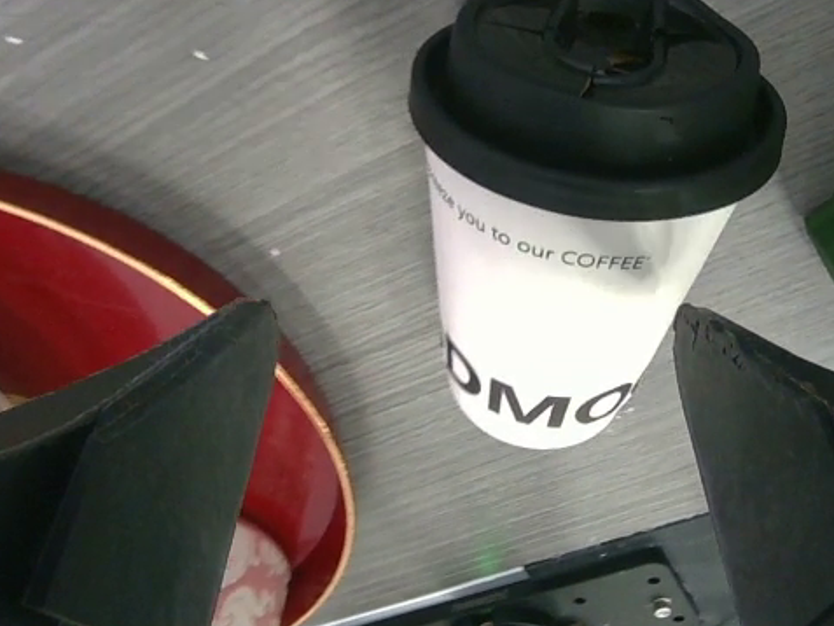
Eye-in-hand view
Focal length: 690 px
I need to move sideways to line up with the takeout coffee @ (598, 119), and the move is 25 mm to the right.
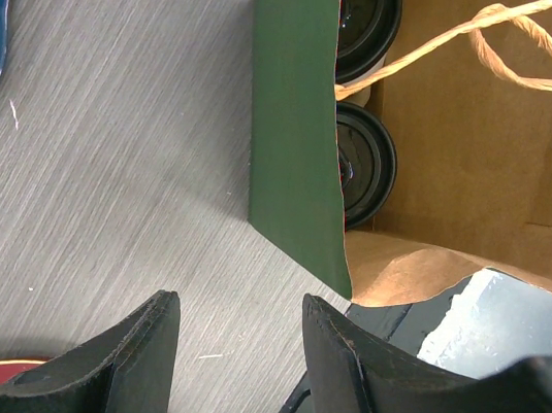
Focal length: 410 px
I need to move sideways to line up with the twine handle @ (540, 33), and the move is 117 mm to the right.
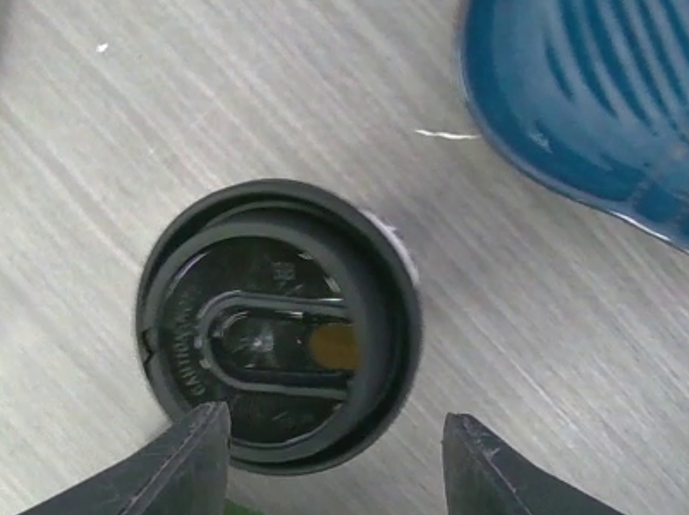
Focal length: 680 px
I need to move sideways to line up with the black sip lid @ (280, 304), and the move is 15 mm to the left.
